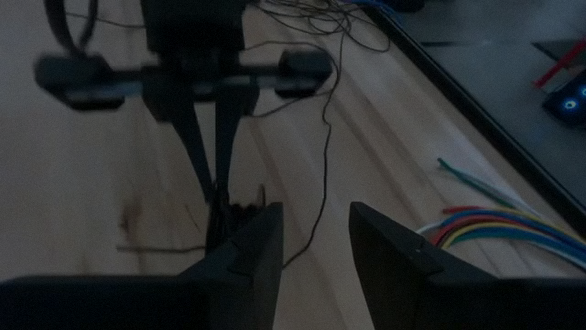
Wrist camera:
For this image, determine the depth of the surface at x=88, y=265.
Looks like 20.2 centimetres.
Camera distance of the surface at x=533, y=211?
About 33.1 centimetres from the camera.
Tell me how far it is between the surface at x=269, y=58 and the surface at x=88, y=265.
Just about 31.0 centimetres.
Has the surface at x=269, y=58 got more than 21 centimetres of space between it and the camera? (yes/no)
yes
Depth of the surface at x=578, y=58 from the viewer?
Somewhere near 257.7 centimetres.
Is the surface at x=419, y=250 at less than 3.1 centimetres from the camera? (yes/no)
no
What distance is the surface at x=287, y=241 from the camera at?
24.8 centimetres.
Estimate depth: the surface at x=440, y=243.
About 26.6 centimetres.
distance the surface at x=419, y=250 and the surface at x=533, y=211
~36.1 centimetres
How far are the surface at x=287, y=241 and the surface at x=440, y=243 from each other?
I get 14.0 centimetres.
